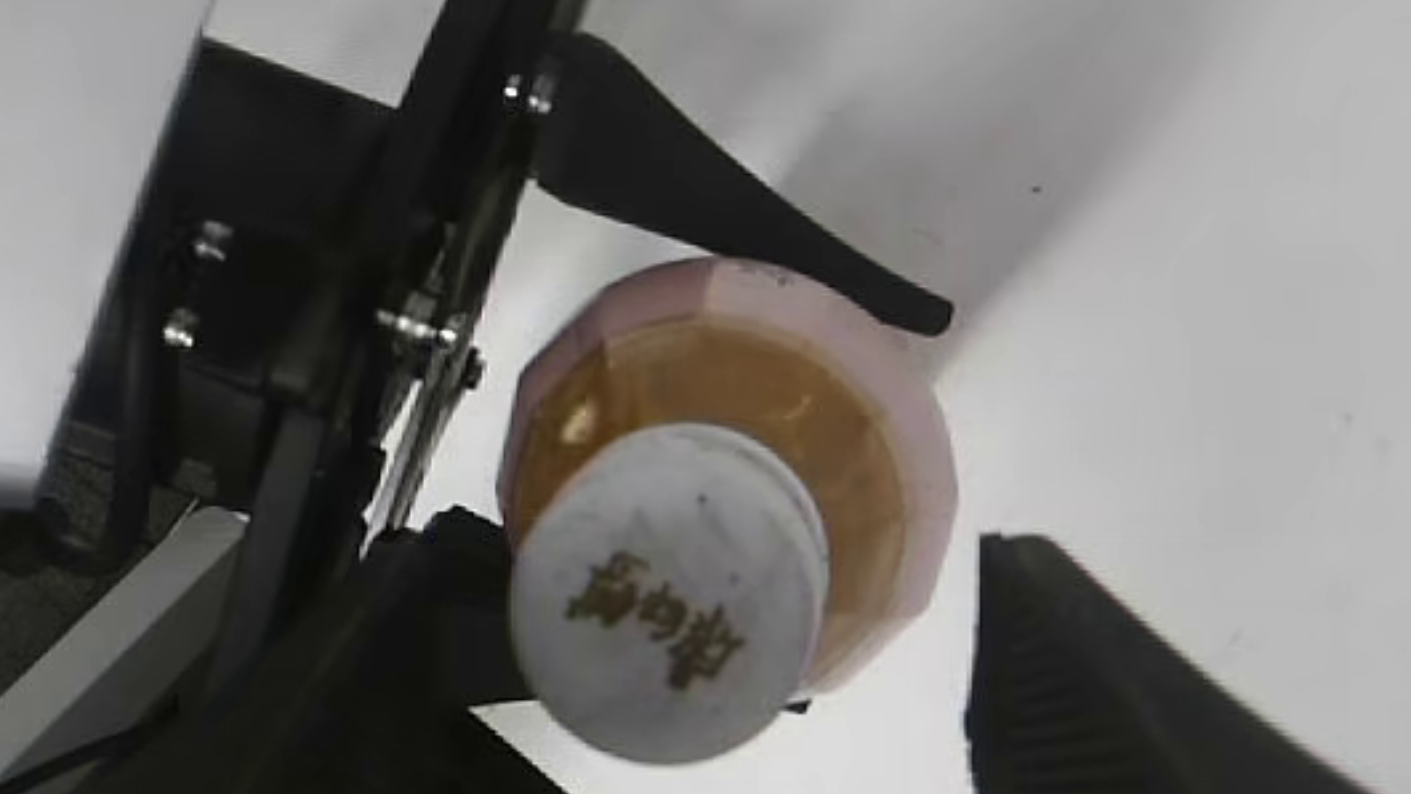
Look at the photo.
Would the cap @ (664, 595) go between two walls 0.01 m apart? No.
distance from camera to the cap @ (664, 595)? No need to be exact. 5 in.
